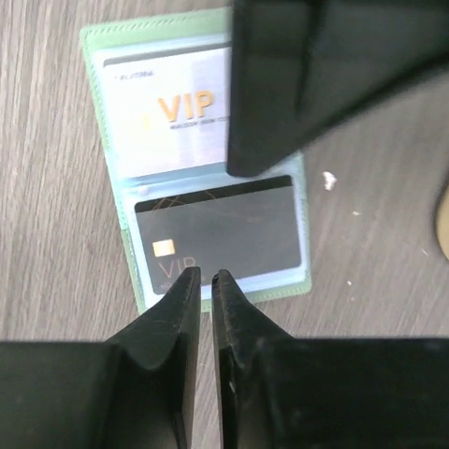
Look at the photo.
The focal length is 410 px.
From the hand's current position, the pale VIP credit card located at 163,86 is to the left.
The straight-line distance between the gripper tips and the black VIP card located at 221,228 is 73 millimeters.
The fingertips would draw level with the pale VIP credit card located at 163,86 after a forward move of 93 millimeters.
